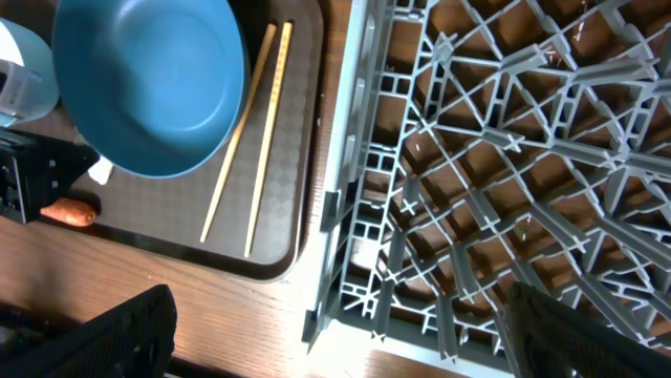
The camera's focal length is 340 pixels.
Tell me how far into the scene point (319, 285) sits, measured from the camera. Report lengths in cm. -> 25.4 cm or so.
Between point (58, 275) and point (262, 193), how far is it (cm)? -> That's roughly 34.2 cm.
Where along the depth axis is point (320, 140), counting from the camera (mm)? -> I'd estimate 332 mm.
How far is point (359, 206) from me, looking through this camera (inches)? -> I'd say 12.6 in.
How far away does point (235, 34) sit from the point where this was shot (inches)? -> Around 11.5 in.
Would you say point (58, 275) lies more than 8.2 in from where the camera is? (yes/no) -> Yes.
